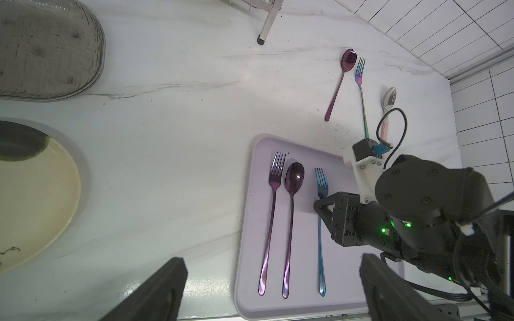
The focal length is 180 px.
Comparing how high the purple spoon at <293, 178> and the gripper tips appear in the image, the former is higher.
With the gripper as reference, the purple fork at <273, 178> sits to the right.
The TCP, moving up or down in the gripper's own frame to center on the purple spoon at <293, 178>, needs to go 3.3 inches down.
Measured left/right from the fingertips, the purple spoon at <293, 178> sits 2.2 inches to the right.
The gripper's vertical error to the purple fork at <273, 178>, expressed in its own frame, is 3.3 inches down.
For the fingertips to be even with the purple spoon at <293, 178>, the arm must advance 8.2 inches.
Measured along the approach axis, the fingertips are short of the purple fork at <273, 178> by 8.2 inches.
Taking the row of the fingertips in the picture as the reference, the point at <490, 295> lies below it.
